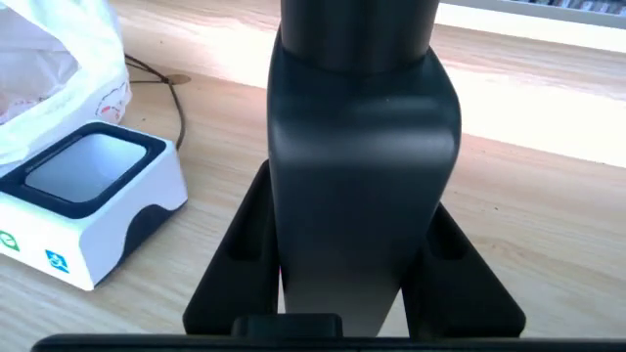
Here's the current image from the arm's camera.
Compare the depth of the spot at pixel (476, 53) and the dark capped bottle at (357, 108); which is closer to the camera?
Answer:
the dark capped bottle at (357, 108)
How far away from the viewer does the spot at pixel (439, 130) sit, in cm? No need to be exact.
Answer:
It's about 6 cm away.
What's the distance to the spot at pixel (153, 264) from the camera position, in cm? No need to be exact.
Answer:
Close to 26 cm.
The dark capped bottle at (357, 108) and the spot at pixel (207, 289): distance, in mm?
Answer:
Roughly 52 mm in a straight line.
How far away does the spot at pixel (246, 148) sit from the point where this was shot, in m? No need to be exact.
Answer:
About 0.40 m from the camera.
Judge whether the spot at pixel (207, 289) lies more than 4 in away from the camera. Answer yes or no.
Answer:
No
